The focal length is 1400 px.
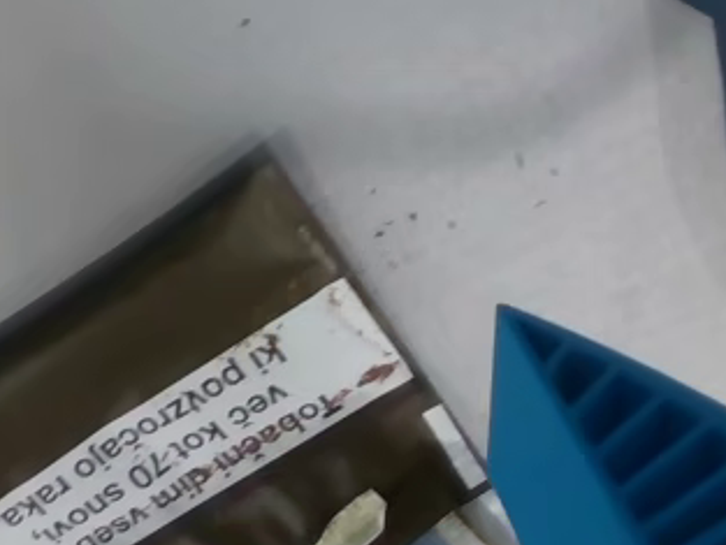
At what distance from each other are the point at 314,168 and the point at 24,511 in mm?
123

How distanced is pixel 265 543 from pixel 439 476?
0.166 feet

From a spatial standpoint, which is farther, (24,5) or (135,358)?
(135,358)

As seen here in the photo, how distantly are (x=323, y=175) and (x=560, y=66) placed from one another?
0.206 feet

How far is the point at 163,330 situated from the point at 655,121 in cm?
13.4

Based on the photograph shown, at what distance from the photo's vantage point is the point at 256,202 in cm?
34.9

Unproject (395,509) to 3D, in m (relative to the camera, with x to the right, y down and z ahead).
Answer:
(0.009, 0.063, 0.375)

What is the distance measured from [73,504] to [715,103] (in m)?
0.196

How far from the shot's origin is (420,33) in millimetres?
343

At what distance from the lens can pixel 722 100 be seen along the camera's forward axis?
0.358 m

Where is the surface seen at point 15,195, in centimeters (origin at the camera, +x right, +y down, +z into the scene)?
(-8.8, -1.9, 34.8)

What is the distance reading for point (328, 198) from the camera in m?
0.358

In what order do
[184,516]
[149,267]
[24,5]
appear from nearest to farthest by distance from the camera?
[24,5] < [149,267] < [184,516]

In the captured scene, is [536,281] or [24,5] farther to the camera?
[536,281]

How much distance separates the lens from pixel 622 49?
35.1 centimetres

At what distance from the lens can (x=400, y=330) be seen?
1.230 ft

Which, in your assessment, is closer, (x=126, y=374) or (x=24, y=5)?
(x=24, y=5)

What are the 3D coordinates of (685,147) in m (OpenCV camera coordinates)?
(0.080, -0.031, 0.362)

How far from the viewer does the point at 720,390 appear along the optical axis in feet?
1.284

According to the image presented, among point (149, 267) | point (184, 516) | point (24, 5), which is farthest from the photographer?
point (184, 516)

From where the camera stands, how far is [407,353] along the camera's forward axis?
378 mm

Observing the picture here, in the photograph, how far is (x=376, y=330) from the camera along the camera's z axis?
369 millimetres
